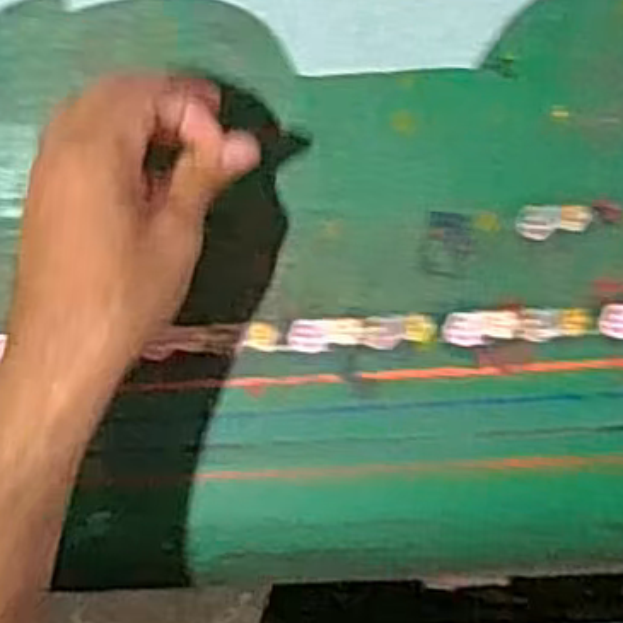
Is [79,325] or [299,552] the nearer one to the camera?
[79,325]

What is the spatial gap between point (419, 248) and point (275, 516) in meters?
0.155

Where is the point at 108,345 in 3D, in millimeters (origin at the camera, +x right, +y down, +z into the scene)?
(-81, 13, 456)

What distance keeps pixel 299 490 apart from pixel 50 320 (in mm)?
180

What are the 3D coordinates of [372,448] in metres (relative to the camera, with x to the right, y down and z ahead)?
(0.031, 0.068, 0.564)

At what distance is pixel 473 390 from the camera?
55.3cm

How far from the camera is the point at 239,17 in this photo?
541mm

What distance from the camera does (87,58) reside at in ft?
1.808

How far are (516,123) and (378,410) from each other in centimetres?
15.8

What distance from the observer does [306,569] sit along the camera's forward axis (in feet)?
1.924

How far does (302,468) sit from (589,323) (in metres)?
0.161

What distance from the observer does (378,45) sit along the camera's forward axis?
0.535 metres

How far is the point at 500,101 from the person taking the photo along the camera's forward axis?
1.744ft

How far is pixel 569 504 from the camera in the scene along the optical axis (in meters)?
0.580

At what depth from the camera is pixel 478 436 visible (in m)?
0.559

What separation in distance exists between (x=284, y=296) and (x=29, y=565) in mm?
174

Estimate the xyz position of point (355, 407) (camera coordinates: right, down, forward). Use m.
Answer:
(0.023, 0.047, 0.560)

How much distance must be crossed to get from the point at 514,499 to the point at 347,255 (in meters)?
0.157

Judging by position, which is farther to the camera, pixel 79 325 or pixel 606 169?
pixel 606 169

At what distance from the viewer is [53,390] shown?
17.67 inches
